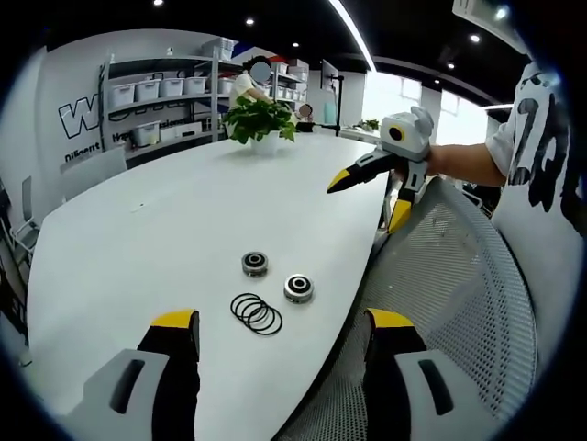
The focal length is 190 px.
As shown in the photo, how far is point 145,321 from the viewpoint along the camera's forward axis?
0.197m

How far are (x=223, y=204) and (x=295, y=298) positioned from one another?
0.331m

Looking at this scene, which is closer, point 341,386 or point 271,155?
point 341,386

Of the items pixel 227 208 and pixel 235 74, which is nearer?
pixel 227 208

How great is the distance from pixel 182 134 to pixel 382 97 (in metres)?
4.886

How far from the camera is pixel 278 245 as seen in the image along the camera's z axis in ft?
1.181

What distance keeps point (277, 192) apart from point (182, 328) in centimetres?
50.1

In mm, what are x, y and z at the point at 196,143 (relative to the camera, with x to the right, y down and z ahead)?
(-1398, -1202, 2482)

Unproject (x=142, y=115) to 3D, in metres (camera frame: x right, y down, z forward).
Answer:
(-1.948, -1.437, 1.695)

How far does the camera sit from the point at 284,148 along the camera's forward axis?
106.7 centimetres

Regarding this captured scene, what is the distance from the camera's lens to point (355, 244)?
1.225 ft

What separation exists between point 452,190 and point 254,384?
383 millimetres

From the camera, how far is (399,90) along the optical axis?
3.714 metres

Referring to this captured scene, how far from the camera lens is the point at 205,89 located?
2.066 meters

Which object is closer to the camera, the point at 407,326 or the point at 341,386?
the point at 407,326

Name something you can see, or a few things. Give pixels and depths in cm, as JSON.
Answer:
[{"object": "green plant", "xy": [260, 119], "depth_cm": 79.9}]

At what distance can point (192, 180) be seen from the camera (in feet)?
2.057

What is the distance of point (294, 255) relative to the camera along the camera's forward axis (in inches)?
13.40
